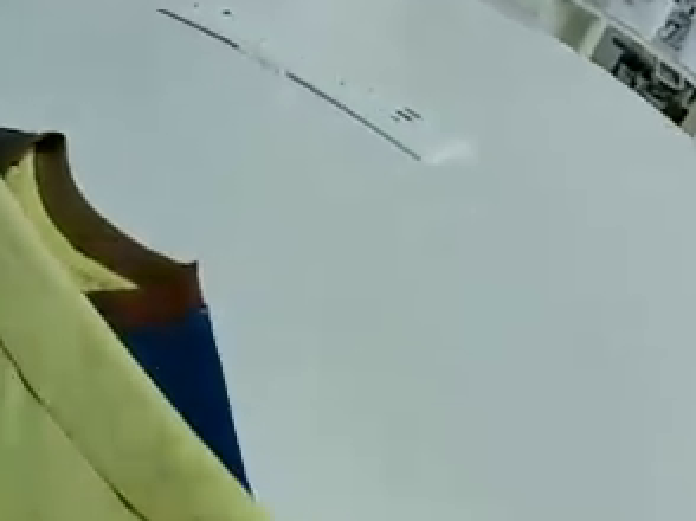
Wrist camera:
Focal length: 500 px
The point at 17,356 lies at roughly 5in from the camera.
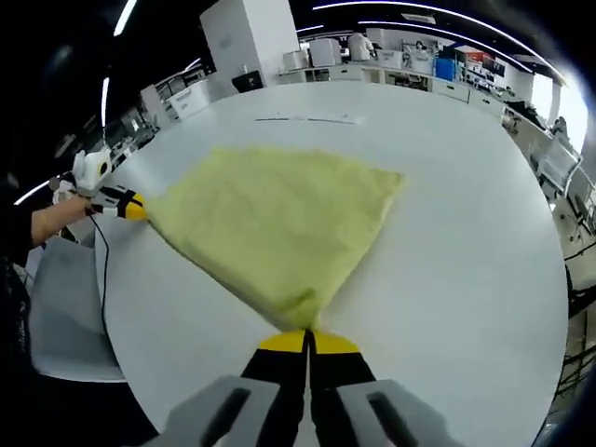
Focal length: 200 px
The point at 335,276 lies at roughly 6in from the camera.
